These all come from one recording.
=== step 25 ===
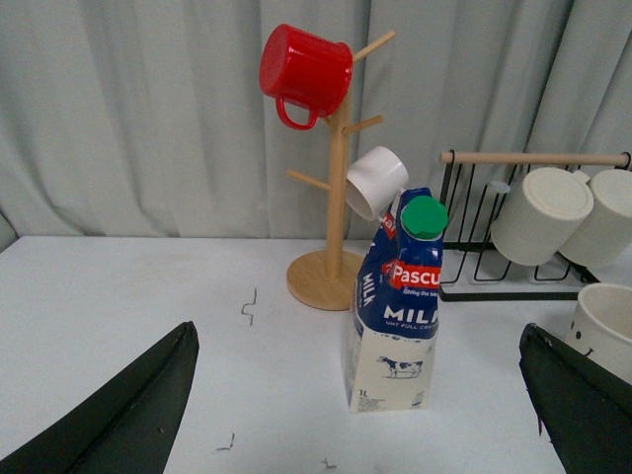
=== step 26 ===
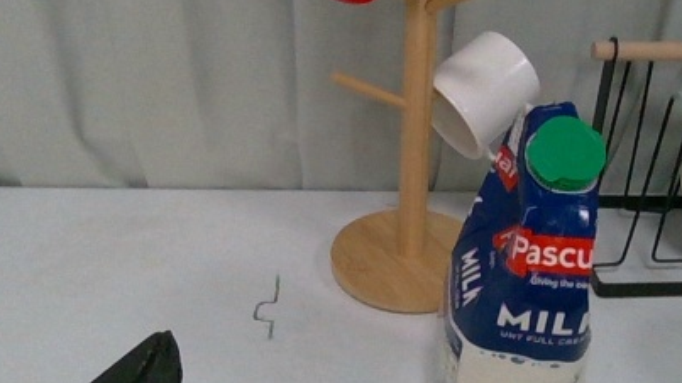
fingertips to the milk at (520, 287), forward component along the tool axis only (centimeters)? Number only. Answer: 14.7
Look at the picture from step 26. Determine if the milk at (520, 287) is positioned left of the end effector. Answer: no
